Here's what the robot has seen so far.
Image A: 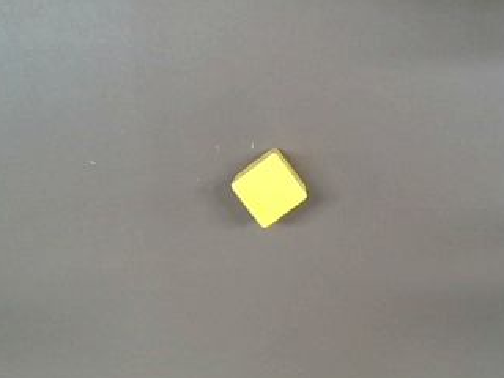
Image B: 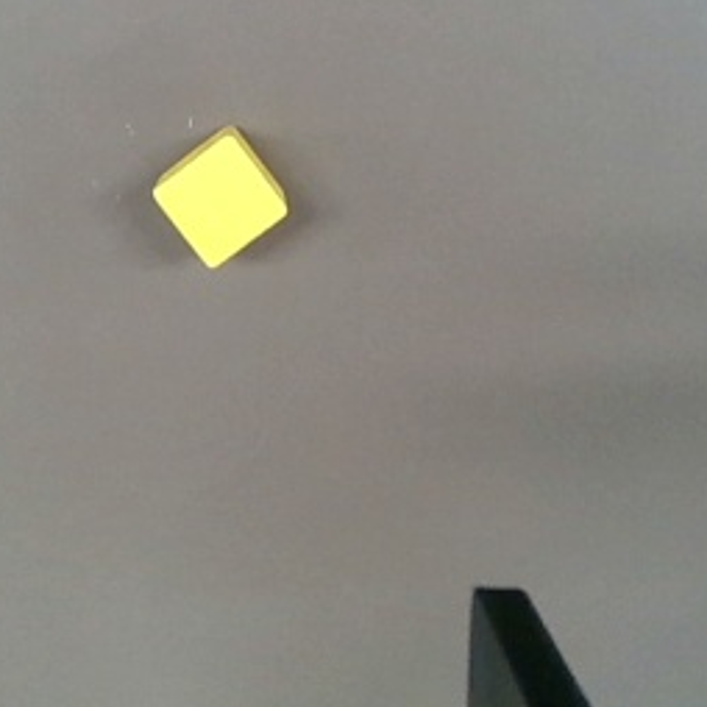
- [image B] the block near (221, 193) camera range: 0.527 m
